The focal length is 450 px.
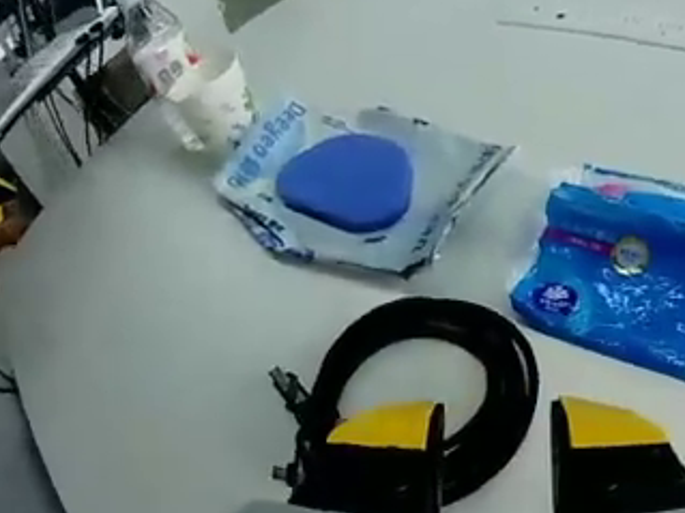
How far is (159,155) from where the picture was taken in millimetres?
472

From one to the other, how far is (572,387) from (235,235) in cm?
24.5

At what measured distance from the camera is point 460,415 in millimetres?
190

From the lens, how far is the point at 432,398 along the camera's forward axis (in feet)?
0.66

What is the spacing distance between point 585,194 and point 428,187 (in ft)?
0.35

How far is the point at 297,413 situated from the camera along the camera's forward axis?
0.21 m

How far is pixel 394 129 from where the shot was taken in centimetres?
31.2

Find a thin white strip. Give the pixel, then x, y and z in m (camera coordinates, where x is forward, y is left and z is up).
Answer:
[658,31], at (0.299, -0.275, 0.205)

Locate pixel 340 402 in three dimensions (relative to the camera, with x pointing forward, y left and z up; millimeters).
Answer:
(218, 4, -72)

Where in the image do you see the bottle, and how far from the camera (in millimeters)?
(159, 41), 354 millimeters

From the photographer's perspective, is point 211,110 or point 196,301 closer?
point 196,301

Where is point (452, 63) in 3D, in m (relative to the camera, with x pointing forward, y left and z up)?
(0.370, -0.092, 0.172)

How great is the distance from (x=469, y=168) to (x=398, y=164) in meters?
0.05

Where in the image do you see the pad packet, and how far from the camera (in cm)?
(353,187), 29.2 cm

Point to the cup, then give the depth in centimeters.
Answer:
(224, 99), 33.6 centimeters

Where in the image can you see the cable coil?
(421, 318)

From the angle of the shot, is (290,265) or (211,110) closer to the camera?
(290,265)

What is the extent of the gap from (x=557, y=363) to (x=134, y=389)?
0.858ft

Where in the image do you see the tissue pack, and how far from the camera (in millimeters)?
(658, 288), 169 millimeters

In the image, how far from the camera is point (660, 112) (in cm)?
24.4

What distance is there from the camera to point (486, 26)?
39.5 centimetres

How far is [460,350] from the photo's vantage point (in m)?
0.21

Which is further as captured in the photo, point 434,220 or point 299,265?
point 299,265
